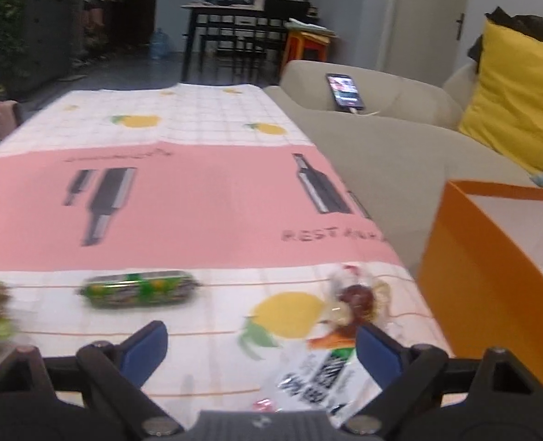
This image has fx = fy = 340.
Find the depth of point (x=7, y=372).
roughly 6.2 centimetres
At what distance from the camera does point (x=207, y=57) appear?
roughly 405.4 centimetres
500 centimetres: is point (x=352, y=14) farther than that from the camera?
nope
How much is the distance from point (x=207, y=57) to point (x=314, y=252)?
roughly 437.7 centimetres
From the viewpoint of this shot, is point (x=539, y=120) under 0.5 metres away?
nope
